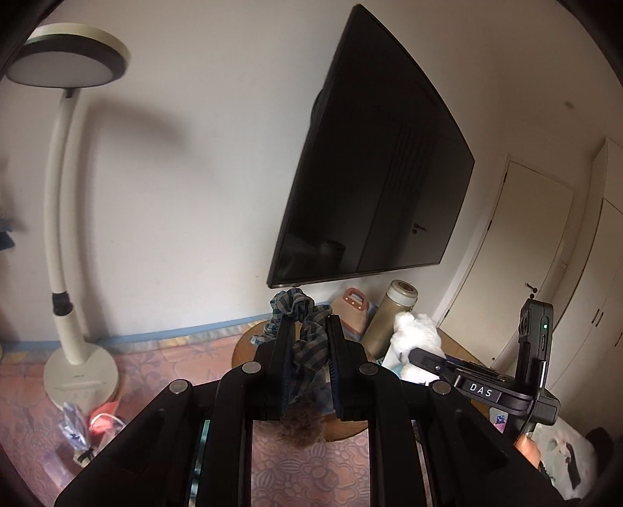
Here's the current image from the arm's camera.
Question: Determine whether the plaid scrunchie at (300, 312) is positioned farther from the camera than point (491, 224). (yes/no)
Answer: no

